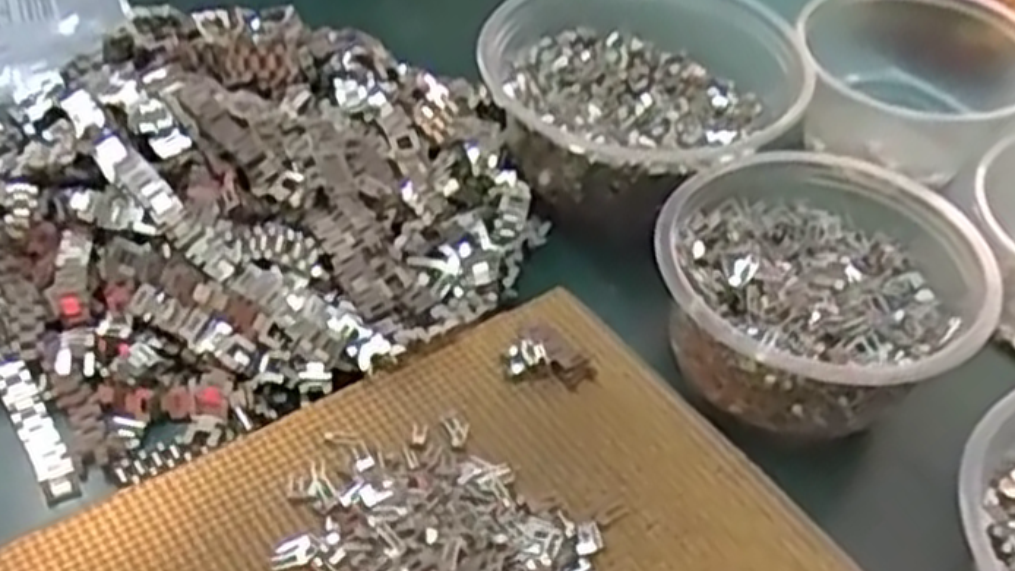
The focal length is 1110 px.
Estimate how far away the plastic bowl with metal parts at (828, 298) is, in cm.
41.4
